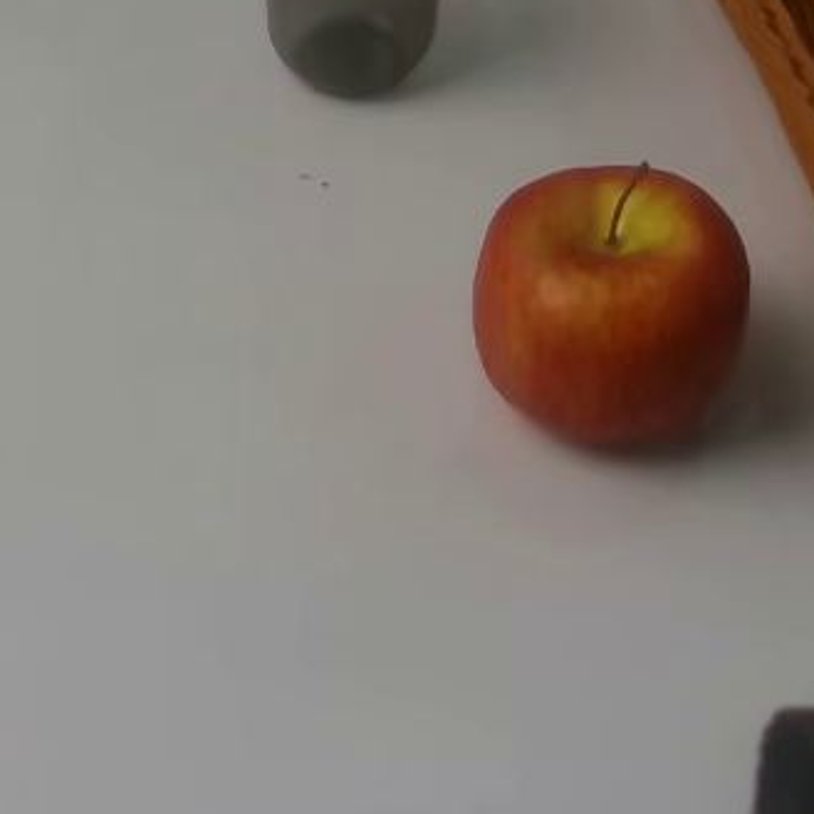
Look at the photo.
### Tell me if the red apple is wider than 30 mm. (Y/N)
Y

